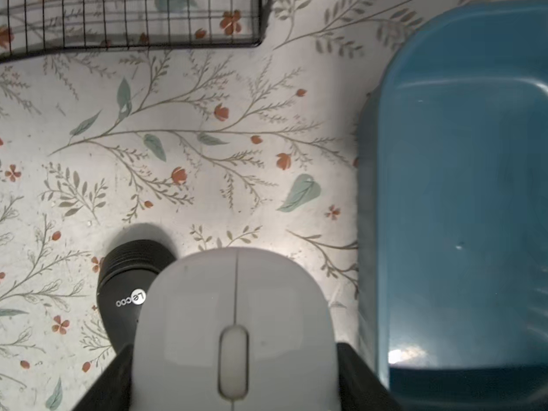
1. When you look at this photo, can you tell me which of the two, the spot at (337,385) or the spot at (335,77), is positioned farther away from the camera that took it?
The spot at (335,77)
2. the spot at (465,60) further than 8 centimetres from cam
Yep
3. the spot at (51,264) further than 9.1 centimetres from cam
Yep
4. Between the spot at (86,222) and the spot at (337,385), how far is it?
20.3 centimetres
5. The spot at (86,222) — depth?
20.4 centimetres
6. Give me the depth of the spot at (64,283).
20.6 centimetres
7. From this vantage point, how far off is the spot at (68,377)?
21.1 centimetres
